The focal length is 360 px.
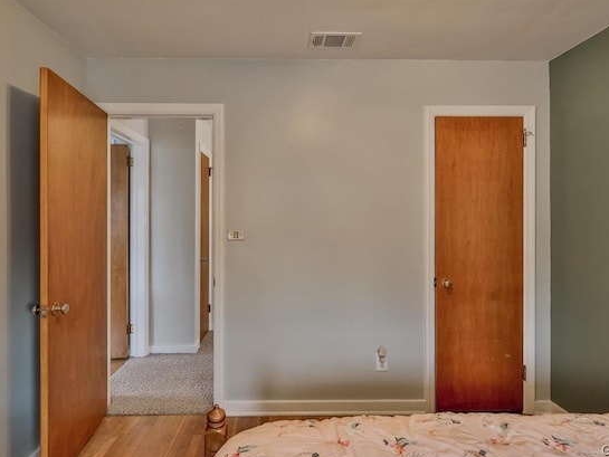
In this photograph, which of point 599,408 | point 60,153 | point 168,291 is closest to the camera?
point 60,153

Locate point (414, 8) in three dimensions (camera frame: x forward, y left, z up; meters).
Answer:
(1.86, -0.55, 1.12)

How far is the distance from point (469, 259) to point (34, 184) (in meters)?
2.70

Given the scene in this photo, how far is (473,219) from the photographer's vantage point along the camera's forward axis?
254 centimetres

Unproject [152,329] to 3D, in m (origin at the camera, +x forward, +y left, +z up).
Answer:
(3.49, 1.51, -0.99)

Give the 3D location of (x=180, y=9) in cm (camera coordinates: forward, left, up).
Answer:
(180, 63, 112)

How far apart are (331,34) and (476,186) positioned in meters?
1.39

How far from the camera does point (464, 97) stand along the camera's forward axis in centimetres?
254

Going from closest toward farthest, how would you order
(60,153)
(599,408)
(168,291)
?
(60,153) → (599,408) → (168,291)

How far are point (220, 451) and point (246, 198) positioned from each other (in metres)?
1.63

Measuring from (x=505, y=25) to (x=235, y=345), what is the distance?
8.34 feet

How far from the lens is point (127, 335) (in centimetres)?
337

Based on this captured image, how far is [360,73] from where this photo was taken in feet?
8.15

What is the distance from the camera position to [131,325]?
3378 millimetres

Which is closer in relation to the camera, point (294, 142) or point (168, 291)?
point (294, 142)

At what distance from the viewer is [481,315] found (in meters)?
2.56

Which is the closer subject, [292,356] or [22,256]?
[22,256]

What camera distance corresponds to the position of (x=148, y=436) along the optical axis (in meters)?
2.20

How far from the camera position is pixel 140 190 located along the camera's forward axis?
3.34 metres

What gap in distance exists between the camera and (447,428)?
1219mm

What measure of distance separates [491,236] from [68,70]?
2.95 metres

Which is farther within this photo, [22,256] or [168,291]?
[168,291]

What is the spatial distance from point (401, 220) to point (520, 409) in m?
1.54
